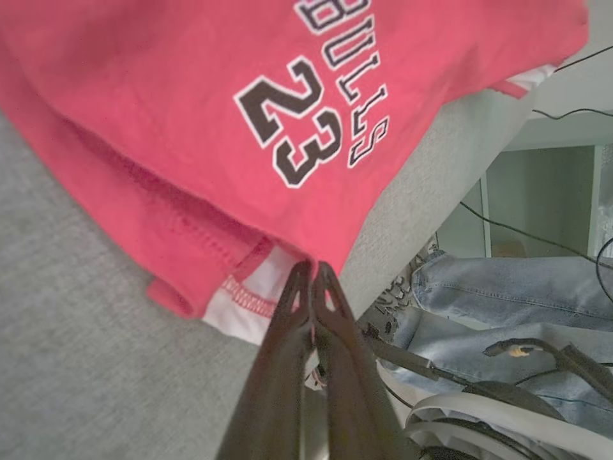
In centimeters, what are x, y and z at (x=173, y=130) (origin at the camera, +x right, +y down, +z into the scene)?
(-3.3, -2.5, 7.9)

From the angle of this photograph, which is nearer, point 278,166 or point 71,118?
point 71,118

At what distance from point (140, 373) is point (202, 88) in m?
0.08

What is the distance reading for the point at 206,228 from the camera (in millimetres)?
90

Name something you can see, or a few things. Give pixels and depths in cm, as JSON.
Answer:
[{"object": "shorts", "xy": [190, 128], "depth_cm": 8.3}]

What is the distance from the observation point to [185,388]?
0.10m

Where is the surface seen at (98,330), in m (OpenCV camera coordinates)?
(-0.055, 0.027, 0.081)

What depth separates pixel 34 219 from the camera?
68 millimetres

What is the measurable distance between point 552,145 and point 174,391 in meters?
0.98

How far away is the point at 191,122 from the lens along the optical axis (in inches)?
3.25

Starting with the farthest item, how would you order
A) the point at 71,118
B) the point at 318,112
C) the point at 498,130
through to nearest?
the point at 498,130 → the point at 318,112 → the point at 71,118

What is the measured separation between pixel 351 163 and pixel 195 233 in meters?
0.07

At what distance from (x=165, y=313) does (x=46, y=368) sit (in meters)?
0.03

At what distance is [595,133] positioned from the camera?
28.95 inches

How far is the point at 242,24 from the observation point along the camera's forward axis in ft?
0.28

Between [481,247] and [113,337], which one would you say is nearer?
[113,337]

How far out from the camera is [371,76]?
0.12 metres

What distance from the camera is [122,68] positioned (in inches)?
2.72
